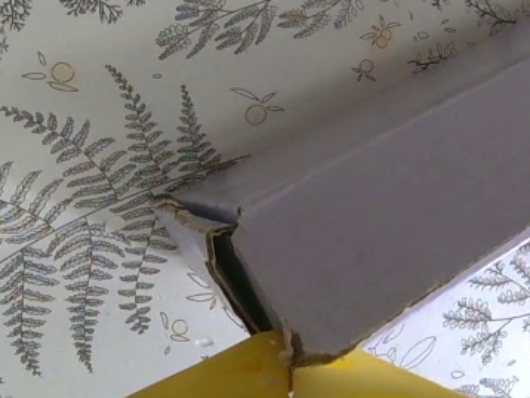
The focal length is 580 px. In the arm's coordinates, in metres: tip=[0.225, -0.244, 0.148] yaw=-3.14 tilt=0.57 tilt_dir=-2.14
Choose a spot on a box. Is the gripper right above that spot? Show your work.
Box: pixel (376, 209)
Going straight down, the gripper lands at: (176, 251)
Error right in the image ≈ 0.014 m
Error up in the image ≈ 0.025 m
Image right, in the arm's axes = (cos(yaw), sin(yaw)) = (cos(-3.14), sin(-3.14)) = (-1.000, -0.002)
Image up, in the arm's axes = (-sin(yaw), cos(yaw)) = (0.002, -1.000)
Move = error right × image right + error up × image up = 0.014 × (-1.000, -0.002) + 0.025 × (0.002, -1.000) = (-0.014, -0.025) m
Target = tip + move = (0.225, -0.244) + (-0.014, -0.025) = (0.211, -0.269) m
Distance to move = √((-0.014)² + (-0.025)²) = 0.029 m
Lined up (within 0.02 m)? 0.029 ≥ 0.02, so no
